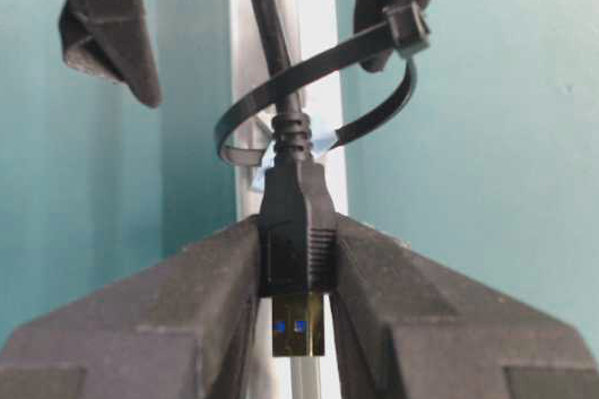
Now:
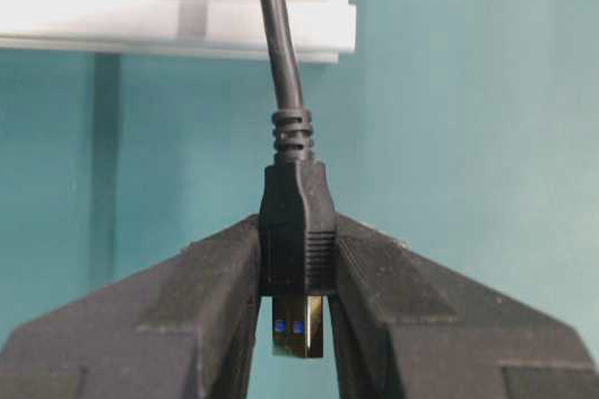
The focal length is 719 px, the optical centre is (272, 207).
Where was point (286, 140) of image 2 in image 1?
moved
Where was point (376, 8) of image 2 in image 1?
out of view
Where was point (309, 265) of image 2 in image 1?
moved
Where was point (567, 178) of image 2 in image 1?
out of view
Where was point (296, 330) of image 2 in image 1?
moved
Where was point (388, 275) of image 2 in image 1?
on the gripper
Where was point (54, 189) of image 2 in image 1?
out of view
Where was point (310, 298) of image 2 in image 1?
moved
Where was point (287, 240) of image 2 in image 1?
moved
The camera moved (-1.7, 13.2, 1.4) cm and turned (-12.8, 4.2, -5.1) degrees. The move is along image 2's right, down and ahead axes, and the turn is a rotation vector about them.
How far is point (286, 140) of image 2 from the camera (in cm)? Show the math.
Match in image 1: it moved, so can't triangulate
Estimated depth ≈ 14.7 cm
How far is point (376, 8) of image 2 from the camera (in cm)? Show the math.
Match in image 1: out of view, so can't triangulate
Estimated depth ≈ 21.0 cm
